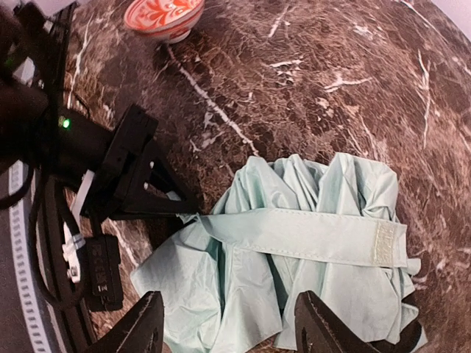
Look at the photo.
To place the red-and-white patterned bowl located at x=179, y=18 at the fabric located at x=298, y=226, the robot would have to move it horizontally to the right in the image.
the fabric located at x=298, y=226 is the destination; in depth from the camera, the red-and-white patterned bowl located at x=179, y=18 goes closer
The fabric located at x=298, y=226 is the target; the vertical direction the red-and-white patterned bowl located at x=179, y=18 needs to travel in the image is down.
